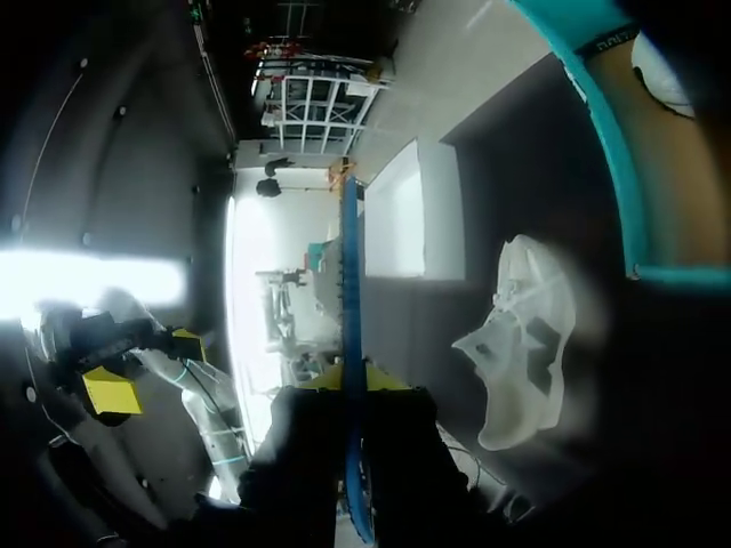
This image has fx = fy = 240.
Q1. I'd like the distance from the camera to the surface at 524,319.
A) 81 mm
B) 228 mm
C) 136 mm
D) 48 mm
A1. B

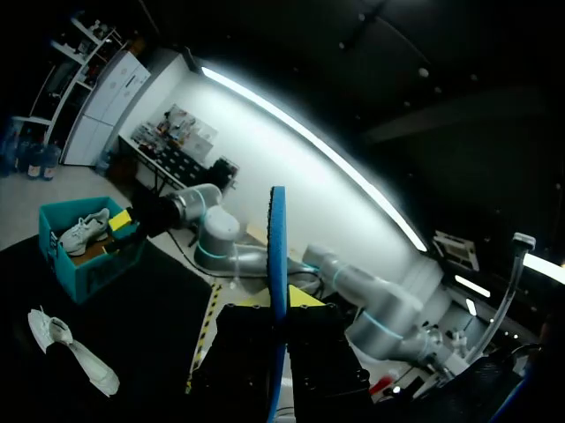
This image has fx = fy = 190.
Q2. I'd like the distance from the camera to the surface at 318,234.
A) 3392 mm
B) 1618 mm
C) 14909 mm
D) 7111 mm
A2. A

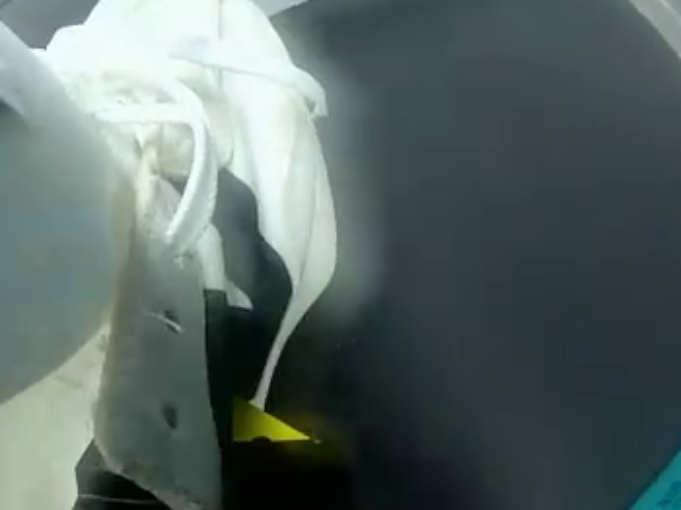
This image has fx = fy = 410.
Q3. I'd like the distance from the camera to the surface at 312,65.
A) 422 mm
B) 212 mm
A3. B

